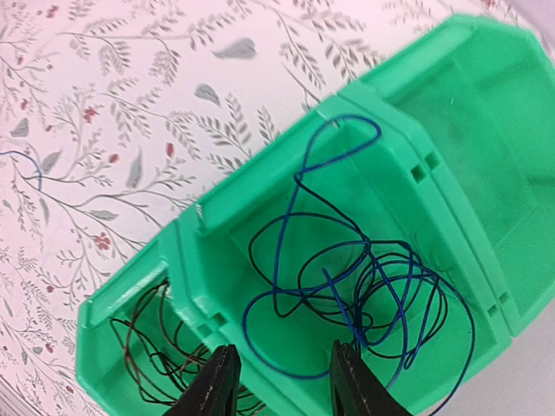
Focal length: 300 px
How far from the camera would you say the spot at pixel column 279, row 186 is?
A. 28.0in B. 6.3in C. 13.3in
B
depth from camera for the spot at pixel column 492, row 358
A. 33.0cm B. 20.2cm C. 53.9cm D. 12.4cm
D
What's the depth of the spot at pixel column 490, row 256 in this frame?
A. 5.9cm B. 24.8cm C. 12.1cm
C
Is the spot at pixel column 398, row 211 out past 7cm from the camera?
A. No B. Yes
B
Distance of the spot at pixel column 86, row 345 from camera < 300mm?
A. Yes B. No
A
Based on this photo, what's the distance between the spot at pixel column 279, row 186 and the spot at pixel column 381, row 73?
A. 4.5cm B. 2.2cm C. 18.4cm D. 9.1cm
D
